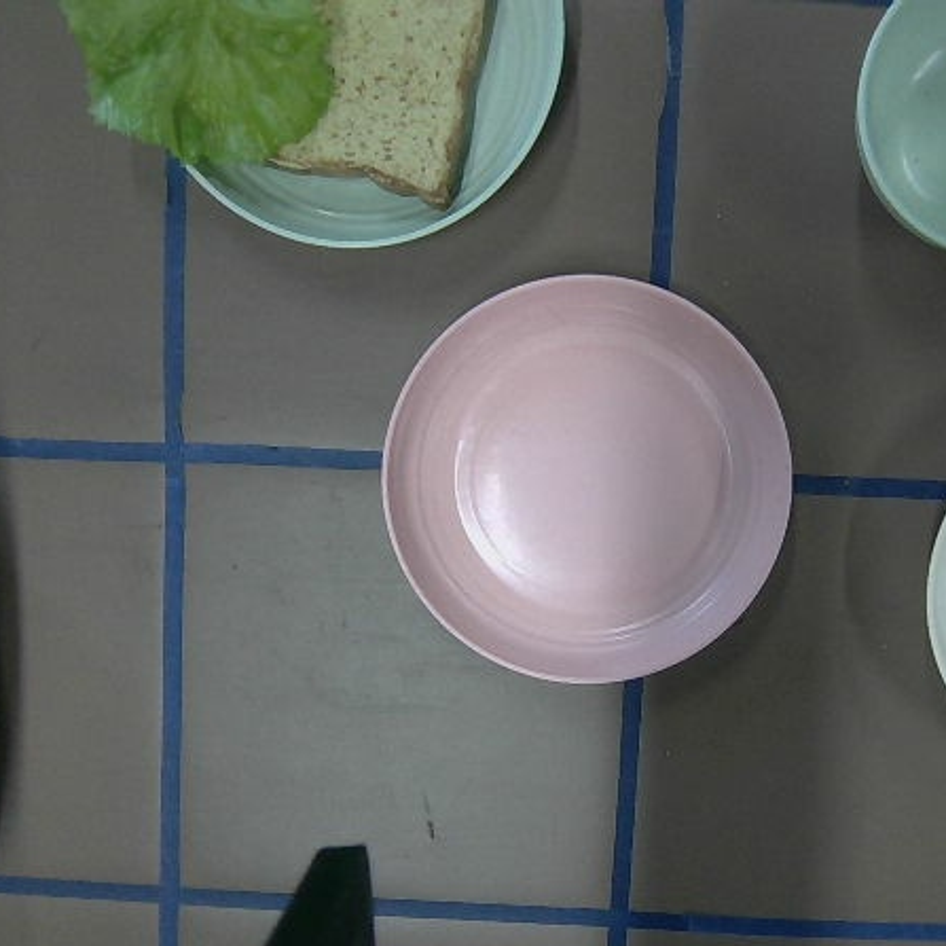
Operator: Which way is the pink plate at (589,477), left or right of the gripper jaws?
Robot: Confirmed: left.
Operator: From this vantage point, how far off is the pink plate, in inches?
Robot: Maybe 19.6in.
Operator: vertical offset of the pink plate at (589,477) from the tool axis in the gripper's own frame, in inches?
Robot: Shift 1.5in up.
